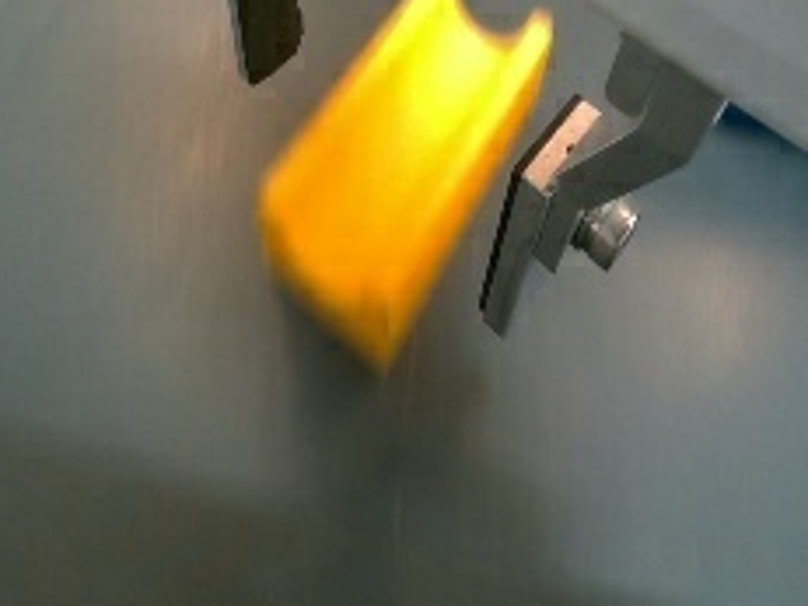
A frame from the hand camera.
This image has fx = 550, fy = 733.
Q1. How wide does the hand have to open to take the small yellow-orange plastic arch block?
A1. Approximately 5.3 cm

